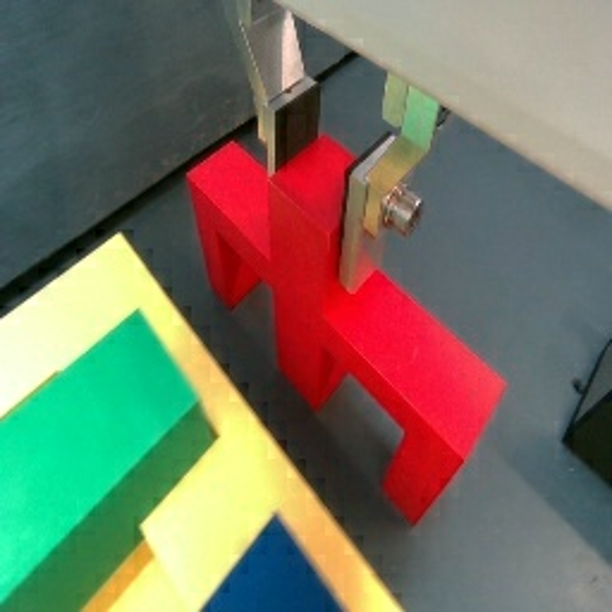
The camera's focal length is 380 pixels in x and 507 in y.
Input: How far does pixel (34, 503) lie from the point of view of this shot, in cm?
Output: 10.1
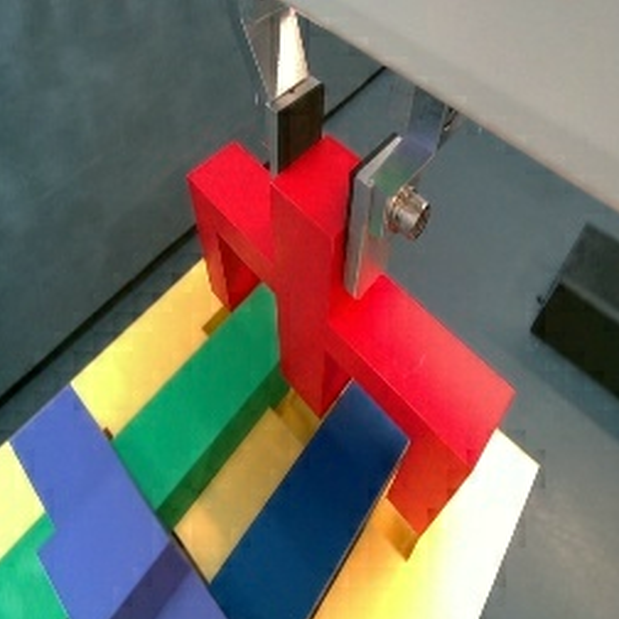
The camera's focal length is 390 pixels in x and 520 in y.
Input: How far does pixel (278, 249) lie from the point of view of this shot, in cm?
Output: 15.1
